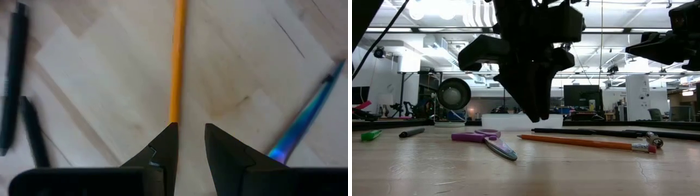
Operator: How far is the orange pencil located at (177, 60) from the end of the gripper fingers (cm)?
Robot: 5.6
